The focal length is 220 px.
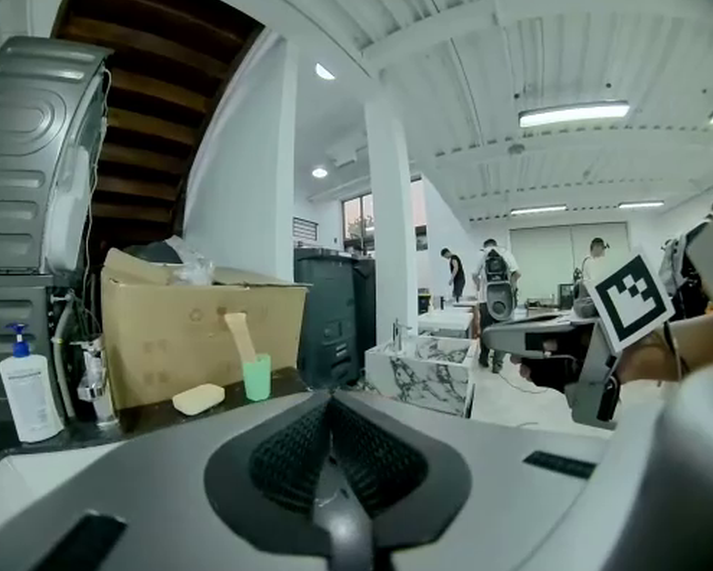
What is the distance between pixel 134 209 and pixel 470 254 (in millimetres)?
6800

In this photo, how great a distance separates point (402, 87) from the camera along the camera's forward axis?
5.329ft

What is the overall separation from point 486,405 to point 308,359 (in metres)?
1.743

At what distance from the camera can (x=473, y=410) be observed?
1736 millimetres

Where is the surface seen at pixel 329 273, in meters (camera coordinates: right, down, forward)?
(-0.162, -0.073, 1.297)

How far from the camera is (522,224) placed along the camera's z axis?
16.617ft

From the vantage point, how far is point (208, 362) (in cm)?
44.0

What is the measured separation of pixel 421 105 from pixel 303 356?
2.558 meters

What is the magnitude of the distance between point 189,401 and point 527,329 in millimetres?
564

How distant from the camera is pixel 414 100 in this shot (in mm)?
1793

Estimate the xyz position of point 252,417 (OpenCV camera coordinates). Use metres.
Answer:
(-0.041, 0.054, 0.075)

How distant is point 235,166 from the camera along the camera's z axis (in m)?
1.115

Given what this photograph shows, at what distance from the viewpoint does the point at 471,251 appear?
576.7cm

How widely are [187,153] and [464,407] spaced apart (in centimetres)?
242.9

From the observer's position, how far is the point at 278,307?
0.602 m

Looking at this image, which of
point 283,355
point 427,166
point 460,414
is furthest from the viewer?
point 427,166

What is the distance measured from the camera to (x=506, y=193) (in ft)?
13.124

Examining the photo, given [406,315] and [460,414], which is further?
[406,315]

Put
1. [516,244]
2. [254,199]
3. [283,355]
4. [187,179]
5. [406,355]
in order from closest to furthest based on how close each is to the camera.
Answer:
[283,355] < [254,199] < [406,355] < [187,179] < [516,244]

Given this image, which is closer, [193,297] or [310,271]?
[193,297]

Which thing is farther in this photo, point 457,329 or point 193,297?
point 457,329

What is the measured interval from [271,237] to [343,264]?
617 mm

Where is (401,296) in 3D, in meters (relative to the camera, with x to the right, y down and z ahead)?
(0.304, 0.073, 1.488)
